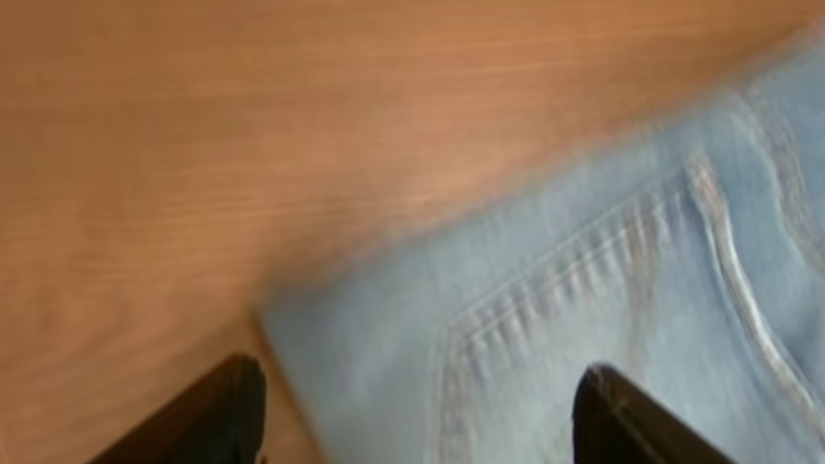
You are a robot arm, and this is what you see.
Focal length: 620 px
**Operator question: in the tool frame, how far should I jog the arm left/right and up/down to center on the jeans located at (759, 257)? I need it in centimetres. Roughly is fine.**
16 centimetres right / 9 centimetres down

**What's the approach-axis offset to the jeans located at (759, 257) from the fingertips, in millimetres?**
about 174 millimetres

